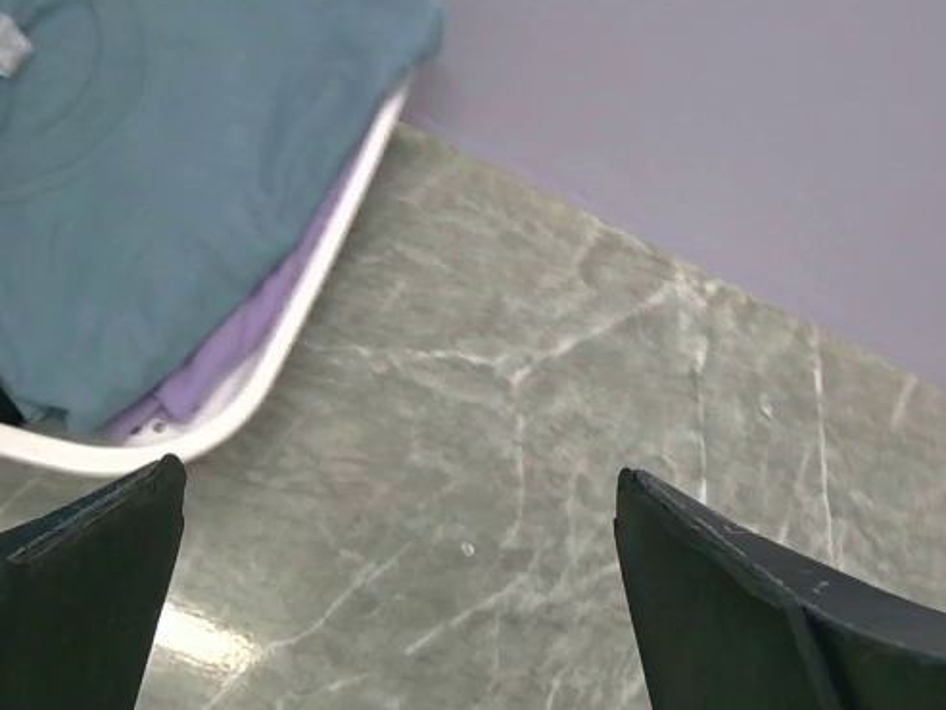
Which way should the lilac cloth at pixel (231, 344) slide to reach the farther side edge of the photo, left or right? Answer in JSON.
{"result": "right"}

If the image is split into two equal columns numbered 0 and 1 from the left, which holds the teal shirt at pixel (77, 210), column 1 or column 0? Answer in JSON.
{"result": "column 0"}

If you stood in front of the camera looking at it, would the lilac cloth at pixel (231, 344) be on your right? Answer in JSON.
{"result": "yes"}

